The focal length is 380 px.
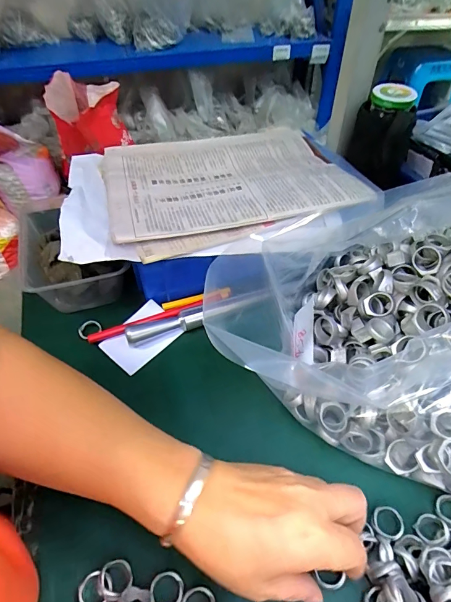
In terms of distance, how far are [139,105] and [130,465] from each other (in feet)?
6.244

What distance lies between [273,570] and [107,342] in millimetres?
264

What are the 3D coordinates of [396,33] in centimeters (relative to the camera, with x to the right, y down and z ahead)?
(64.1, -100.4, 142.6)

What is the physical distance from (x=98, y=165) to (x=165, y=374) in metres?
0.274

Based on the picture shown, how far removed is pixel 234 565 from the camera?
208mm

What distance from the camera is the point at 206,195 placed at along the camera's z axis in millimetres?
420

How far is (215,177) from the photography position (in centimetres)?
44.4

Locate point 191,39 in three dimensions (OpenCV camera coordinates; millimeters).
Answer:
(-144, -1099, 1601)

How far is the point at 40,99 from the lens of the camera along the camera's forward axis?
177.7 cm

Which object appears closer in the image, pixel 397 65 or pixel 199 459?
pixel 199 459

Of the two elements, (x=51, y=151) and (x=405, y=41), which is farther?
(x=51, y=151)

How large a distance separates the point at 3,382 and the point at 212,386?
19.4cm

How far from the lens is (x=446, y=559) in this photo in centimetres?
25.0

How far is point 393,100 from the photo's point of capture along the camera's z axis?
416mm

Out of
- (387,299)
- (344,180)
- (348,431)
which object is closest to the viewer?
(348,431)

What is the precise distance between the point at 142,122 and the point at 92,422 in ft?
6.403

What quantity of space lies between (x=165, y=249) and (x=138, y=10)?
4.725ft

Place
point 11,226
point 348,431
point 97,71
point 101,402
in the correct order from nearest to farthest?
point 101,402 < point 348,431 < point 11,226 < point 97,71

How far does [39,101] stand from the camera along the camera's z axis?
1.831 metres

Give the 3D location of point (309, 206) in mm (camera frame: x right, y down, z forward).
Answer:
(87, -98, 395)

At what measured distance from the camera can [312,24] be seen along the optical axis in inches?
59.62

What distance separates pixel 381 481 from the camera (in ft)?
1.041

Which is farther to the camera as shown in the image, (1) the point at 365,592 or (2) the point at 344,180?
(2) the point at 344,180
